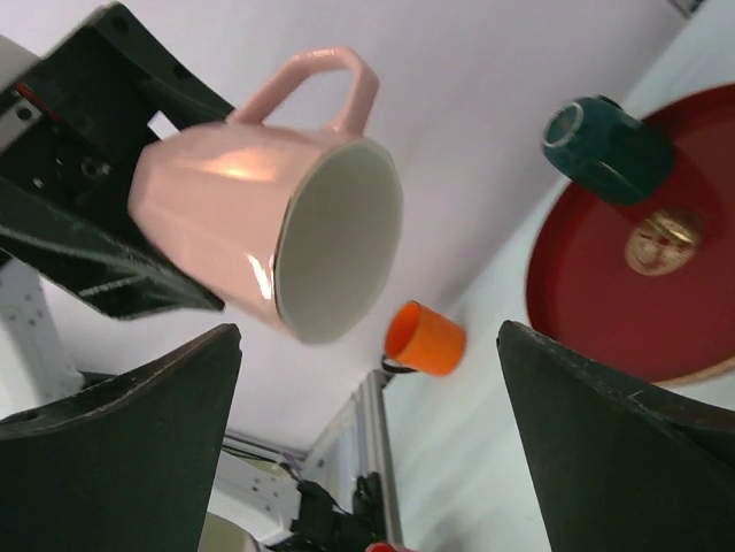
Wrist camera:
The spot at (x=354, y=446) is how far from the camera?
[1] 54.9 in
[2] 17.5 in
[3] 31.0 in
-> 3
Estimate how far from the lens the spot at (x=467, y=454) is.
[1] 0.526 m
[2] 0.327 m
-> 1
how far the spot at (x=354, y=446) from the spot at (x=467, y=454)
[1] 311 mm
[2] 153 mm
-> 1
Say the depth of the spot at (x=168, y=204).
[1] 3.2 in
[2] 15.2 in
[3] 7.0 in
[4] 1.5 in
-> 3
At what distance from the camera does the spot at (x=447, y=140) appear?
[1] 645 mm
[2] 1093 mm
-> 1
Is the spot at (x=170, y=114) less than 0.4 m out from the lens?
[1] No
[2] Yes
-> 2
